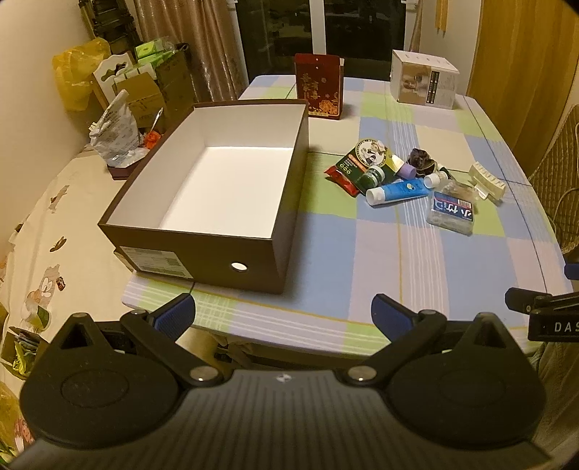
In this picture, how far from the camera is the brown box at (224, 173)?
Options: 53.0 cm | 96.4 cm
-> 53.0 cm
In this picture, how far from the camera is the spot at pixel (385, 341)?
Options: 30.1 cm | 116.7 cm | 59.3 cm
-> 30.1 cm
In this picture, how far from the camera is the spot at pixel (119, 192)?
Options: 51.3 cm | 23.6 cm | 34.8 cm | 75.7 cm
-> 34.8 cm
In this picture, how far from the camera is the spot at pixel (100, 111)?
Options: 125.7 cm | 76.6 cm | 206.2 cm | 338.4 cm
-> 125.7 cm
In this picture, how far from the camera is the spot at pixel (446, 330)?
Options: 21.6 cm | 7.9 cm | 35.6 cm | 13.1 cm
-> 7.9 cm
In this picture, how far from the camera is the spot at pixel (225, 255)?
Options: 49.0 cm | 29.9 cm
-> 29.9 cm
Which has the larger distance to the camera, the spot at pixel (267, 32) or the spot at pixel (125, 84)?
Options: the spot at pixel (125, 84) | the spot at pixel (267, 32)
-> the spot at pixel (267, 32)
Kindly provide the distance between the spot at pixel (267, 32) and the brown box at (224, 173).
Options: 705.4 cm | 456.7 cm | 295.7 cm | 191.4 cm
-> 191.4 cm
